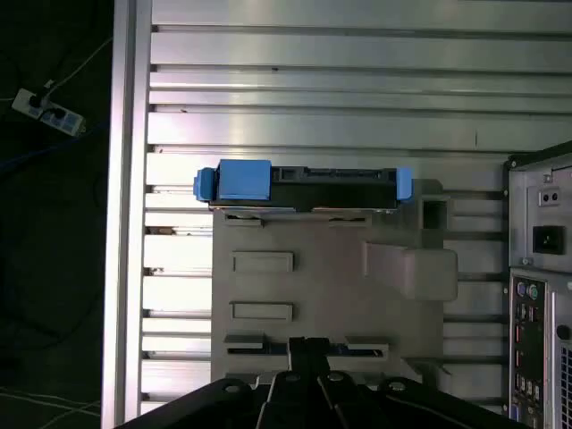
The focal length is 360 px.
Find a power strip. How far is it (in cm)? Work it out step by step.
Position in the image: (70, 124)
Edge pixels: (45, 123), (54, 104)
Size in pixels = √((54 − 45)² + (123 − 104)²) = 21 px
Physical size ≈ 7.0 cm
Distance from the camera = focal length × physical size ÷ size in pixels = 360 × 7.0 ÷ 21 = 120.0 cm
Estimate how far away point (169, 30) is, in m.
0.352
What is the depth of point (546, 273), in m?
0.290
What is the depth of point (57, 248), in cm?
115.3
